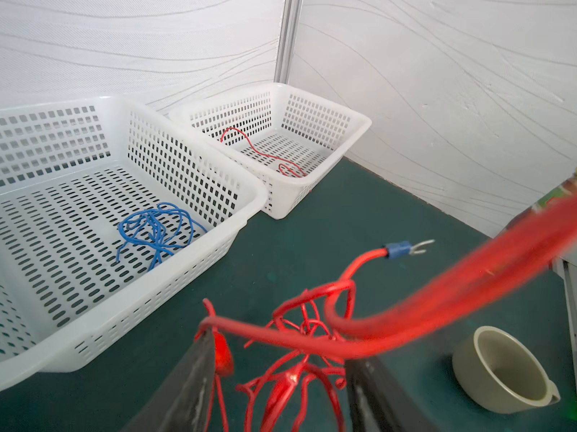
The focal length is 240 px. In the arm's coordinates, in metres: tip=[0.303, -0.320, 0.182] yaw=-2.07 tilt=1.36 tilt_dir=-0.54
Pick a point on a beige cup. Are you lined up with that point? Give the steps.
Beige cup: at (493, 375)
Going straight down, the gripper lands: below the picture
Offset right in the picture: about 0.223 m
Offset up in the picture: about 0.040 m
Picture right, in the arm's axes = (cos(yaw), sin(yaw)) = (cos(-2.07), sin(-2.07)) = (-0.479, -0.878)
Picture up, in the arm's axes = (-sin(yaw), cos(yaw)) = (0.878, -0.479)
Move = offset right * picture right + offset up * picture up = 0.223 * (-0.479, -0.878) + 0.040 * (0.878, -0.479) = (-0.072, -0.215) m
Goal = tip + move = (0.303, -0.320) + (-0.072, -0.215) = (0.231, -0.535) m
Distance to move = sqrt((-0.072)^2 + (-0.215)^2) = 0.227 m
Lined up (within 0.02 m)? 0.227 >= 0.02, so no
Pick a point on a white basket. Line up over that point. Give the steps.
White basket: at (48, 171)
Going straight down, the gripper lands: below the picture
Offset right in the picture: about -0.318 m
Offset up in the picture: about 0.274 m
Picture right, in the arm's axes = (cos(yaw), sin(yaw)) = (cos(-2.07), sin(-2.07)) = (-0.479, -0.878)
Picture up, in the arm's axes = (-sin(yaw), cos(yaw)) = (0.878, -0.479)
Move = offset right * picture right + offset up * picture up = -0.318 * (-0.479, -0.878) + 0.274 * (0.878, -0.479) = (0.393, 0.148) m
Goal = tip + move = (0.303, -0.320) + (0.393, 0.148) = (0.696, -0.172) m
Distance to move = sqrt(0.393^2 + 0.148^2) = 0.420 m
Lined up to begin with (within 0.02 m)? 0.420 >= 0.02, so no
